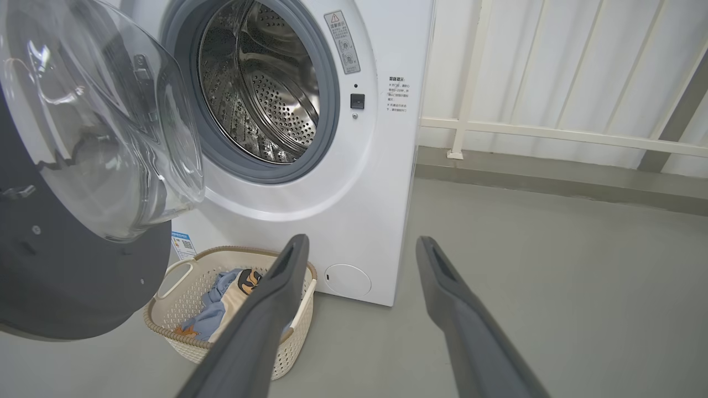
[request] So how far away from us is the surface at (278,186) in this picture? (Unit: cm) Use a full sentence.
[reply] In this image, the depth of the surface at (278,186) is roughly 53.4 centimeters.
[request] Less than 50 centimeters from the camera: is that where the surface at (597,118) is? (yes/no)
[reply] no
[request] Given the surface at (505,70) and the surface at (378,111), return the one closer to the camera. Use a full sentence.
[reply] In this photo, of the surface at (505,70) and the surface at (378,111), the one closer to the camera is the surface at (378,111).
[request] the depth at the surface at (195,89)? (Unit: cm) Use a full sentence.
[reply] From where the picture was taken, the surface at (195,89) is about 50.4 centimeters away.
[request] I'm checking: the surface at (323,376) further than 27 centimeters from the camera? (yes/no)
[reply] yes
